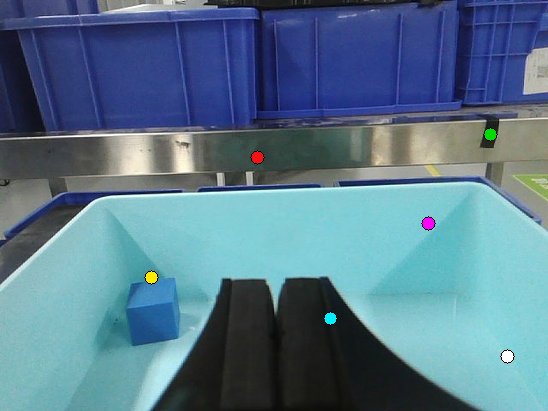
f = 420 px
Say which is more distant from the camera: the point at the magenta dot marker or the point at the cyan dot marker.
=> The point at the magenta dot marker, it's more distant.
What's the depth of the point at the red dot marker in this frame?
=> Maybe 56.6 centimeters.
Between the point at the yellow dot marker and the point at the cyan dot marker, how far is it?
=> About 30.8 centimeters.
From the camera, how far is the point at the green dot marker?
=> Depth: 54.8 centimeters.
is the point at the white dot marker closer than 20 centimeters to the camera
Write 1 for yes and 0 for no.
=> 0
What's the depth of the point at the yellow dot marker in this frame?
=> The depth is 37.0 centimeters.
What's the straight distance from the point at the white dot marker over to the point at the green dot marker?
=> 33.8 centimeters
